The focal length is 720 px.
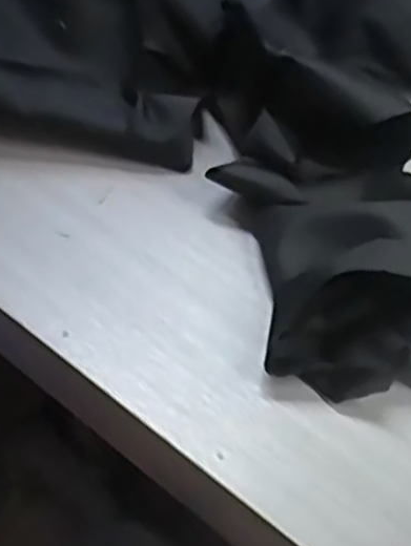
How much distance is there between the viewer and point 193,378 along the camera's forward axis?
47.5 centimetres

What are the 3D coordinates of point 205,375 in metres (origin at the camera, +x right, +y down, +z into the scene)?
(0.000, 0.067, 0.476)

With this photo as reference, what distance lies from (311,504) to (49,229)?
261 millimetres

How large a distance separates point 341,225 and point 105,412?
28.4 centimetres

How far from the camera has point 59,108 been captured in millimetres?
529

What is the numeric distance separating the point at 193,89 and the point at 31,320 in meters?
0.212

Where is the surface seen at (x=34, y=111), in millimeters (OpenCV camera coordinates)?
(-127, -119, 529)

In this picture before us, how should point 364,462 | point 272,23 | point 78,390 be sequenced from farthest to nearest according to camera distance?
point 78,390, point 272,23, point 364,462

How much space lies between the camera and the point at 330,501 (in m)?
0.441

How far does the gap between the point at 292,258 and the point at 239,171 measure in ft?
0.252

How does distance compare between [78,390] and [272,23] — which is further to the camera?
[78,390]

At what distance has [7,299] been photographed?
502 mm

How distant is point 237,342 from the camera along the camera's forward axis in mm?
486

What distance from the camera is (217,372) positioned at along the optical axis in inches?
18.78

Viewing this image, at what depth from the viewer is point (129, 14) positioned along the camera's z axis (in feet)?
1.761

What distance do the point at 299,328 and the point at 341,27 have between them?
259mm

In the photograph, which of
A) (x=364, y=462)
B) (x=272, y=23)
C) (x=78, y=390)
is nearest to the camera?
(x=364, y=462)

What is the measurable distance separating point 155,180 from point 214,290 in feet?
0.338

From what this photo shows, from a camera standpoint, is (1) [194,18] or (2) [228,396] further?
(1) [194,18]

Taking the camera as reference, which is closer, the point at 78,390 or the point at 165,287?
the point at 165,287

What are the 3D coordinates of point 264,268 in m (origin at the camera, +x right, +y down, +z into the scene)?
(0.042, -0.004, 0.513)

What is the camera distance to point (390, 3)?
1.797ft

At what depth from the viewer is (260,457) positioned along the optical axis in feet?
1.474
